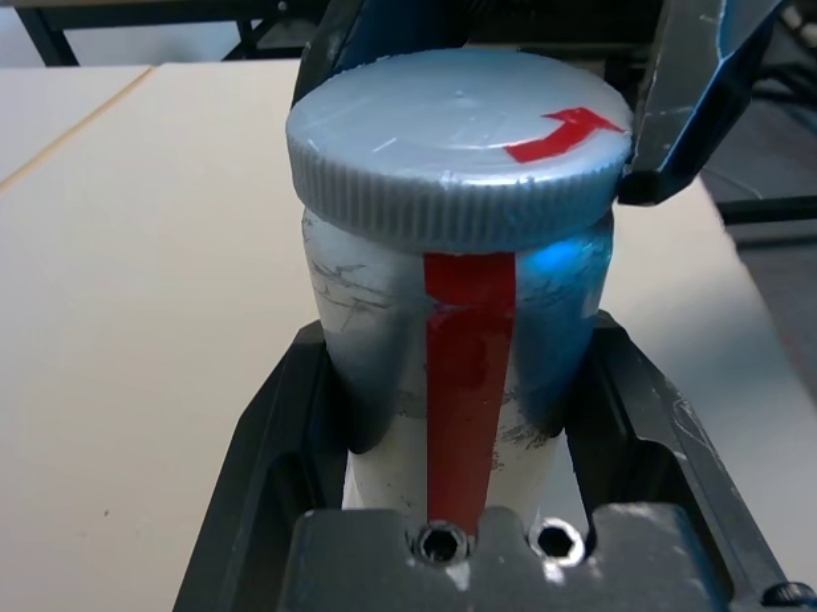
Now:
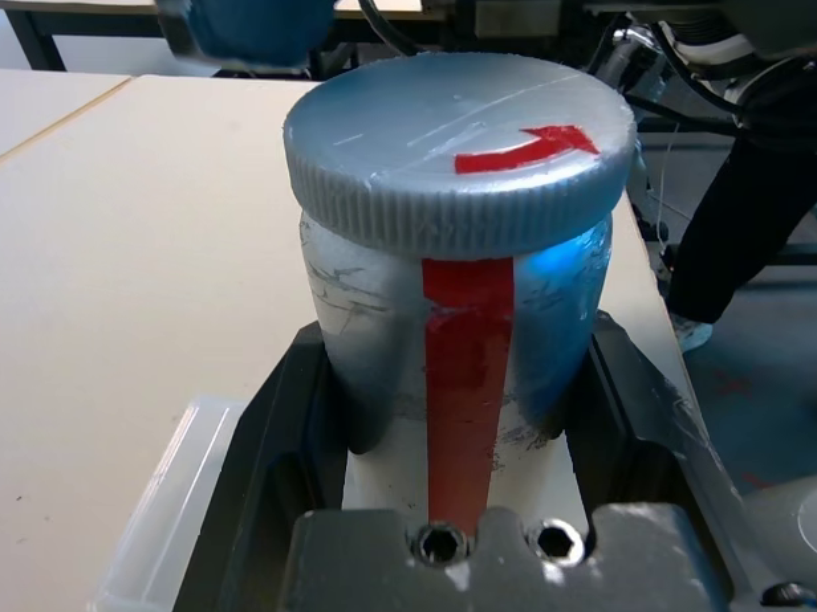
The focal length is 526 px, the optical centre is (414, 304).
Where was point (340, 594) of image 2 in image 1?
on the gripper
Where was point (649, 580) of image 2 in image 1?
on the gripper
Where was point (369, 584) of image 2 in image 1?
on the gripper
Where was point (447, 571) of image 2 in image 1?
on the gripper
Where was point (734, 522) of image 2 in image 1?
on the gripper
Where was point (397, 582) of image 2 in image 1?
on the gripper
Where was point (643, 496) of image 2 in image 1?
on the gripper
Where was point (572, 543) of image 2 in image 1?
on the gripper
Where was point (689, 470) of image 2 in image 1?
on the gripper
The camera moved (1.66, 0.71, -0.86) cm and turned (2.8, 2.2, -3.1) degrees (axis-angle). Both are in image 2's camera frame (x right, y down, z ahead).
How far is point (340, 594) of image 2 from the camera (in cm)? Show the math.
Same point in image 1: it moves with the camera, so can't triangulate
Estimated depth ≈ 5.5 cm
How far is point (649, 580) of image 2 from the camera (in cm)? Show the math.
Same point in image 1: it moves with the camera, so can't triangulate
Estimated depth ≈ 5.5 cm
